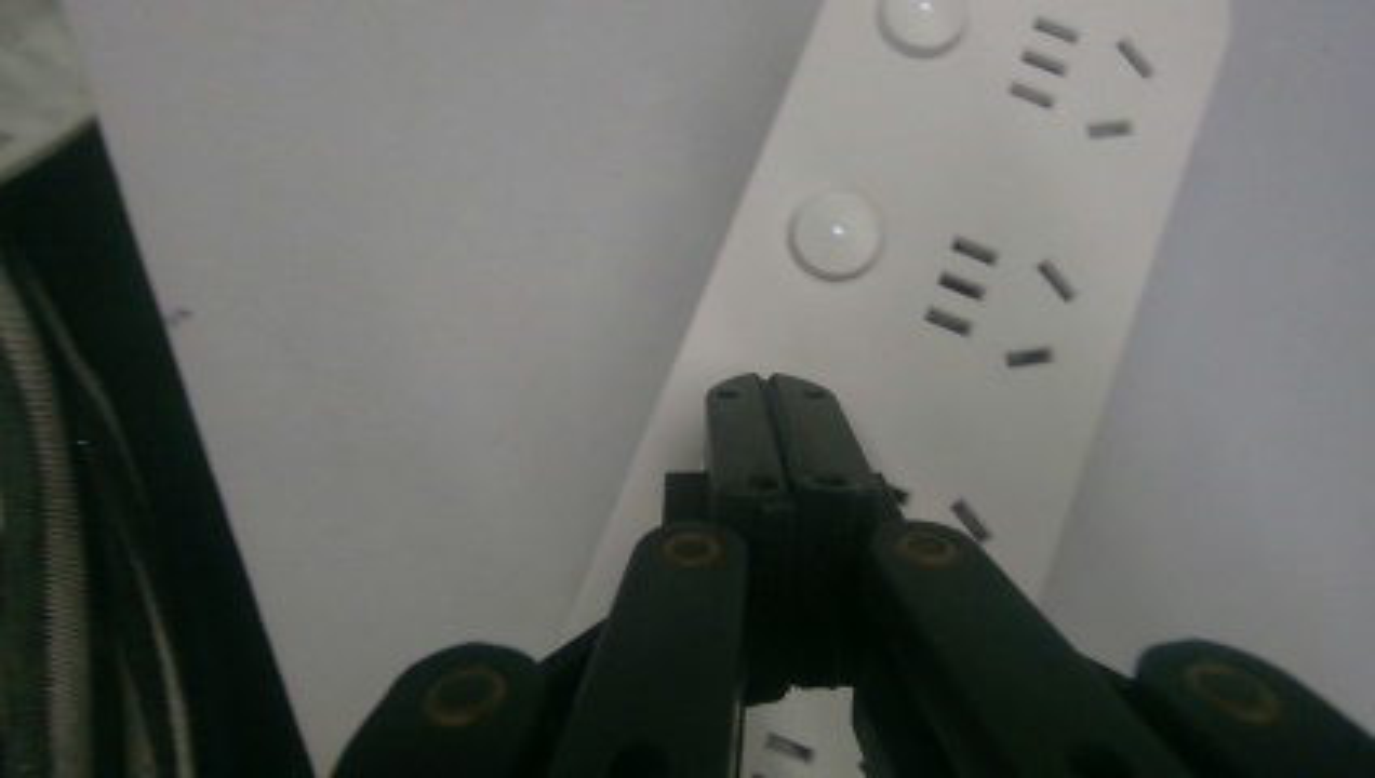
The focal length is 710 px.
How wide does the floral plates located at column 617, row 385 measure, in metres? No floral plates in view
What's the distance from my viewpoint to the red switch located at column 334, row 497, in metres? Not in the image
Locate a round switch and estimate the distance from the camera (metres). column 835, row 235, 0.114 m
